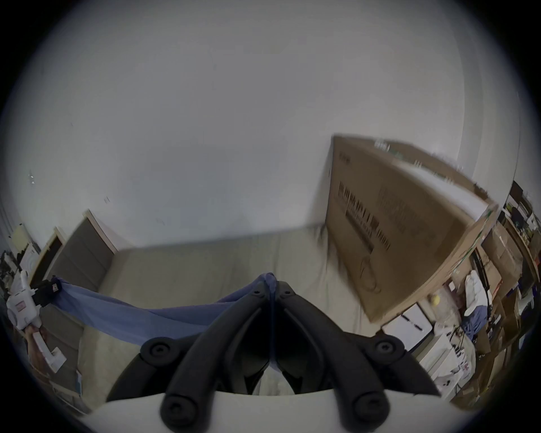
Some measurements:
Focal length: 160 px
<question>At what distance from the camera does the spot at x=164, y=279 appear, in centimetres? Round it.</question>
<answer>66cm</answer>
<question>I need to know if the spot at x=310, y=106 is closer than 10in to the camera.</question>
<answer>No</answer>
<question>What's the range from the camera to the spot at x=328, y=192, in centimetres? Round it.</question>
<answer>82cm</answer>
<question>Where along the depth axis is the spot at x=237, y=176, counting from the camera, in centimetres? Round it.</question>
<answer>71cm</answer>
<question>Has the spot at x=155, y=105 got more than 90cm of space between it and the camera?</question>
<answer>No</answer>
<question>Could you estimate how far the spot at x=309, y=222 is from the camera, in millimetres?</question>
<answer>927mm</answer>
